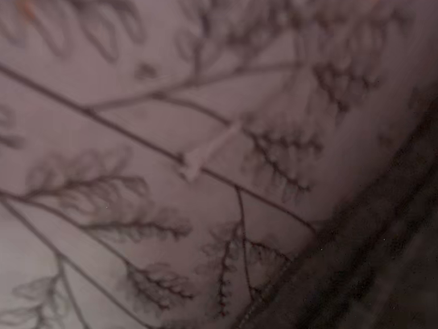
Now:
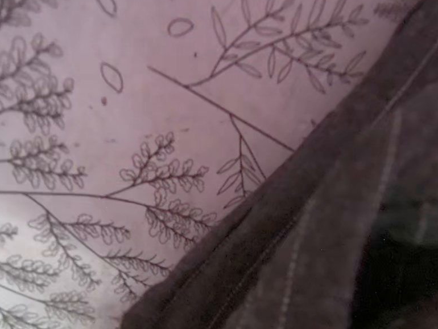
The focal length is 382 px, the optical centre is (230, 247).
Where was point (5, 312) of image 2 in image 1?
moved
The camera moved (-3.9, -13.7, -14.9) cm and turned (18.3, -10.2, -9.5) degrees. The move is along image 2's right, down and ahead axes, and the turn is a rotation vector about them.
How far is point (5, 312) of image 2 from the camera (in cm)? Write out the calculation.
Same point in image 1: it moved, so can't triangulate
Estimated depth ≈ 11.7 cm
